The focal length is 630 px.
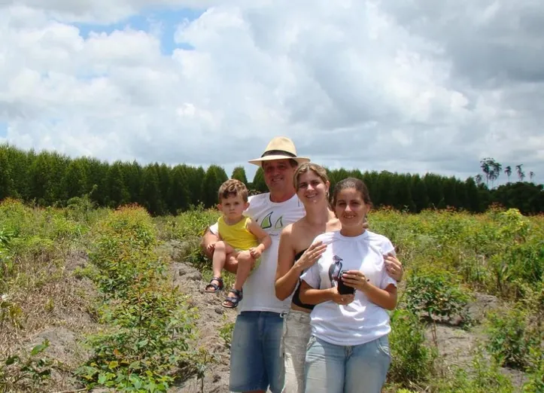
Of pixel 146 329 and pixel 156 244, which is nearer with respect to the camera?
pixel 146 329

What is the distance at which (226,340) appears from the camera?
5727mm

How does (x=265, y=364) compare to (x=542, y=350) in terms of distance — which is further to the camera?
(x=542, y=350)

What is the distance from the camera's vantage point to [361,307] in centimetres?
283

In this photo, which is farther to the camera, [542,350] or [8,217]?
[8,217]

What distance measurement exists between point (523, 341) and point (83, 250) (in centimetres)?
646

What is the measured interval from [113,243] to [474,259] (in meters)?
4.86

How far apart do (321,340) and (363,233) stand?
21.6 inches

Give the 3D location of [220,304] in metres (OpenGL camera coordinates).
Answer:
(-0.66, -1.37, -7.94)

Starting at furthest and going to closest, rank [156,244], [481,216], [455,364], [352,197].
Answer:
1. [481,216]
2. [156,244]
3. [455,364]
4. [352,197]

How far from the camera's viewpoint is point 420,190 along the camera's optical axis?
2542cm

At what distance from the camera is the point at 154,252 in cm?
904

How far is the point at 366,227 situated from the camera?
3068 mm

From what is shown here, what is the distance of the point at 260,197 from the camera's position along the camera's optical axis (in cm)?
367

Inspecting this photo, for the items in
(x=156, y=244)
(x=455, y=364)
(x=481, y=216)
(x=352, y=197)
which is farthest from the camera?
(x=481, y=216)

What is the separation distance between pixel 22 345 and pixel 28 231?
4.51m

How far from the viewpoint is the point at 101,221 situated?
11.3m

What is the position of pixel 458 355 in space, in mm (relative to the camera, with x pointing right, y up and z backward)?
(1491, -1272, -5008)

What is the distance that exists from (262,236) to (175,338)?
6.91 ft

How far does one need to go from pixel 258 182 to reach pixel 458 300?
47.9 ft

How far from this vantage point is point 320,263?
2.91 metres

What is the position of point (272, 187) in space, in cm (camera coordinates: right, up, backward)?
(0, 5, -351)

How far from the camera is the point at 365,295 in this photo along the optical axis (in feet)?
9.36
